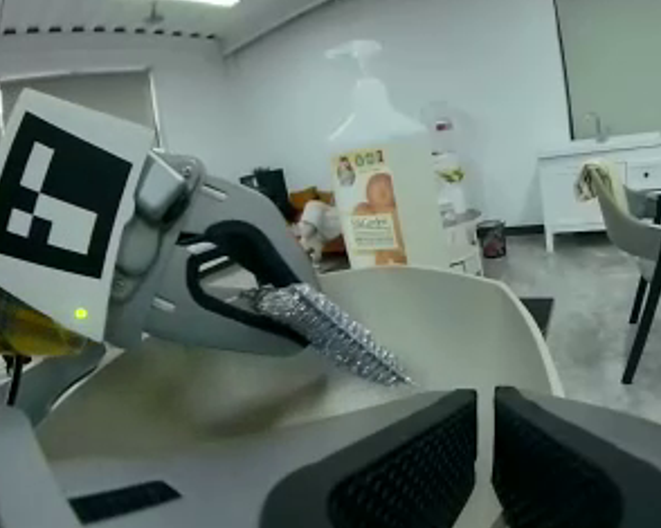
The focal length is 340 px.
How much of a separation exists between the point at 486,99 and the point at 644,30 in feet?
4.852

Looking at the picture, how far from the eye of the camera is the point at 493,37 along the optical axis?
2219mm

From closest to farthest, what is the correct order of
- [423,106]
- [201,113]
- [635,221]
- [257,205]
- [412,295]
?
[257,205] < [412,295] < [635,221] < [423,106] < [201,113]

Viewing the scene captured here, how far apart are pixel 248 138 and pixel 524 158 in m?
3.409

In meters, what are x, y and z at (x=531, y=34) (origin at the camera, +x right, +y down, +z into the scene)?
(1.446, -1.870, 2.015)

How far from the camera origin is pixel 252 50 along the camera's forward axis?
396.8cm

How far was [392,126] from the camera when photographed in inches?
11.97

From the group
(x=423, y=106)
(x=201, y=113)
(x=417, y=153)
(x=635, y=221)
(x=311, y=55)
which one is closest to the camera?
(x=417, y=153)

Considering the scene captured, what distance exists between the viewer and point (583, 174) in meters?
0.899

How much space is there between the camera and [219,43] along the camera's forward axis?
4.152m

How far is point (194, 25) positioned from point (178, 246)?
4.656 meters

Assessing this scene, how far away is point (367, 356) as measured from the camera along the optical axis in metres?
0.220

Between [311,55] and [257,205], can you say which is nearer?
[257,205]

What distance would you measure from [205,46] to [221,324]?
495.2 centimetres

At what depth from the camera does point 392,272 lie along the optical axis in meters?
0.297

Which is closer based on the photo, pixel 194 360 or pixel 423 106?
pixel 194 360

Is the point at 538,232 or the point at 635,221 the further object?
the point at 538,232

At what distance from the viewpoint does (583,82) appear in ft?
6.347

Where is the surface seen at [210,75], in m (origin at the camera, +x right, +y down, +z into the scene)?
(-1.655, -2.246, 4.174)

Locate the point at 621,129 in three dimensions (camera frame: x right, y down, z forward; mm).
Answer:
(2201, -1077, 1854)

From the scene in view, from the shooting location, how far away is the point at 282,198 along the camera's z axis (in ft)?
13.531

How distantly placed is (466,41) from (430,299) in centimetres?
301.2

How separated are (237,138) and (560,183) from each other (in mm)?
3964
